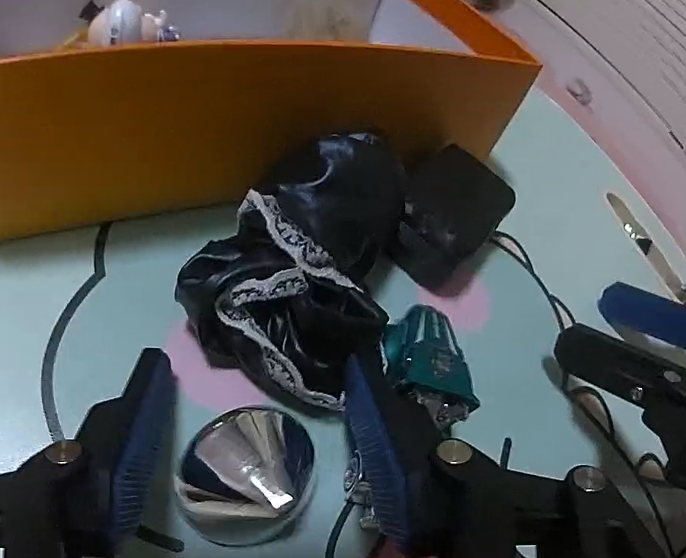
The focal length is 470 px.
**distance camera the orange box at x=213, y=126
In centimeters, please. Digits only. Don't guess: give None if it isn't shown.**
12.6

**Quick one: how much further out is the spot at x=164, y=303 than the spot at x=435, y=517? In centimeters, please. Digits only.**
6.0

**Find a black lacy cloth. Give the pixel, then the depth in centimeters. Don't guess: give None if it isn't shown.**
x=298, y=287, 11.6 centimeters

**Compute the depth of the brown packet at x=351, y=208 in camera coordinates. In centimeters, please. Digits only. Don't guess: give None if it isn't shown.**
None

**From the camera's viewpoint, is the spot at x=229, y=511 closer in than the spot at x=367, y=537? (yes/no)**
yes

